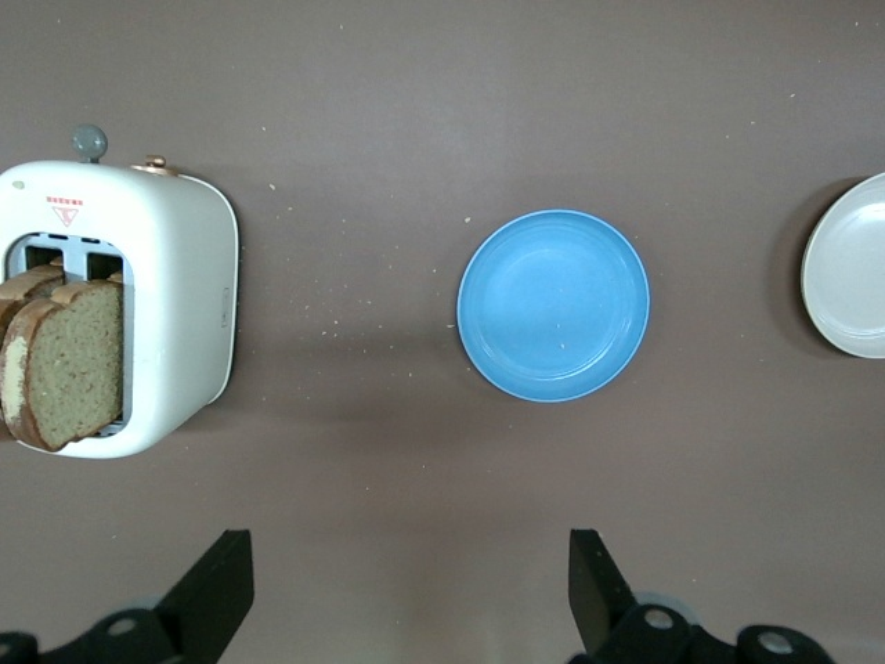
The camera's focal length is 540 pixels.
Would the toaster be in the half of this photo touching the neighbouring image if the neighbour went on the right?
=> No.
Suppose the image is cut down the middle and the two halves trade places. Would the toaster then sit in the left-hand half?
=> No.
